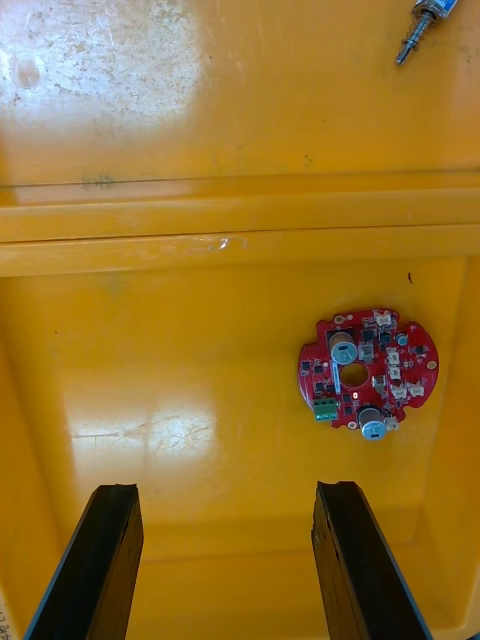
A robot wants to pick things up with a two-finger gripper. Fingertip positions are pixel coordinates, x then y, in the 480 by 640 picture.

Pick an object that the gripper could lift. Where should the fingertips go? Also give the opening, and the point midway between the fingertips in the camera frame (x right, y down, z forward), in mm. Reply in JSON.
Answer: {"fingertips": [[303, 416], [346, 300]], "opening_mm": 90, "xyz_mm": [62, 34, 263]}

